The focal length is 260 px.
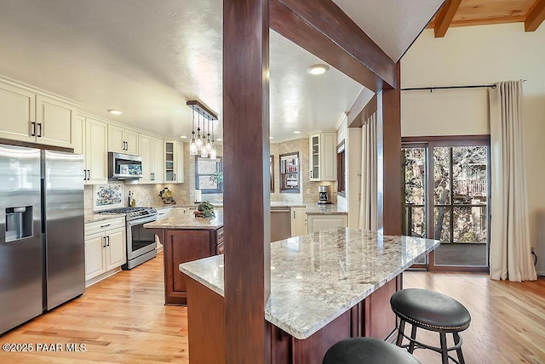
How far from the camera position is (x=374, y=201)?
11.5 ft

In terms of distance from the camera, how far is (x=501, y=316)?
255cm

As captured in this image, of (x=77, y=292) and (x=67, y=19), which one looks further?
(x=77, y=292)

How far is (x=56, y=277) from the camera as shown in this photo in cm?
284

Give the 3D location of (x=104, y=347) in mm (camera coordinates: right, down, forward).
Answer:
(-1397, 1376, 2162)

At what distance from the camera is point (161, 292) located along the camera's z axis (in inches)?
128

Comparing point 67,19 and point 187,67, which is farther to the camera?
point 187,67

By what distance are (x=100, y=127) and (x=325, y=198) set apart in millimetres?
4183

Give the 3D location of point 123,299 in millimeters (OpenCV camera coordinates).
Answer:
(-1747, 1387, 3061)

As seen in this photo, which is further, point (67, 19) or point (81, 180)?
point (81, 180)

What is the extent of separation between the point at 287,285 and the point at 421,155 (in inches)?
140

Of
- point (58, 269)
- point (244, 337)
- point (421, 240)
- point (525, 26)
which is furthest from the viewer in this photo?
point (525, 26)

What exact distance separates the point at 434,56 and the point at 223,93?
12.9 feet

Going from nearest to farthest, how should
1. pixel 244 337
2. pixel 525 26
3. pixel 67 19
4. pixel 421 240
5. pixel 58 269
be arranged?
pixel 244 337 < pixel 67 19 < pixel 421 240 < pixel 58 269 < pixel 525 26

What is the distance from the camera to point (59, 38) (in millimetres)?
1767

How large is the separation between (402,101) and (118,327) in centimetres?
439

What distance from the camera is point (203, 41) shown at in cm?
182

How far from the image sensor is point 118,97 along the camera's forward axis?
3006 millimetres

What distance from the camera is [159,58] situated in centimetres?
205

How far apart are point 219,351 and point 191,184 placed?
522 centimetres

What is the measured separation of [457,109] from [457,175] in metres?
0.96

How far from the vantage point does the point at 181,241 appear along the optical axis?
2.96 meters

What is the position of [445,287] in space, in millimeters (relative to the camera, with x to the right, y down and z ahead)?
(2152, 1317, 3232)
